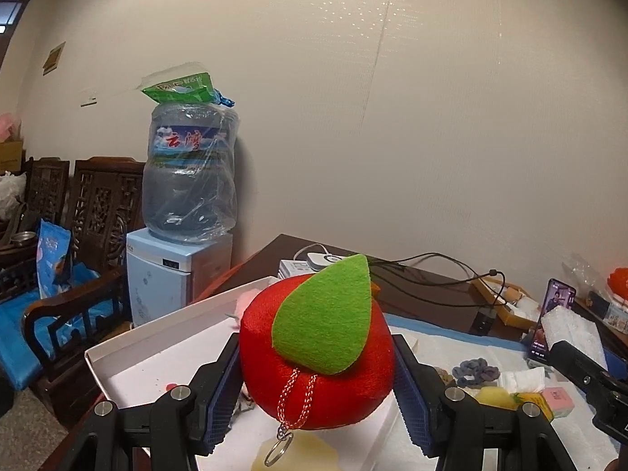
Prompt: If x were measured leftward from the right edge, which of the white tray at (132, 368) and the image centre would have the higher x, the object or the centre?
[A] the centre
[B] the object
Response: [B] the object

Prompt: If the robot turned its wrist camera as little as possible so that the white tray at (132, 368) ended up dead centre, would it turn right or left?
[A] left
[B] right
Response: [A] left

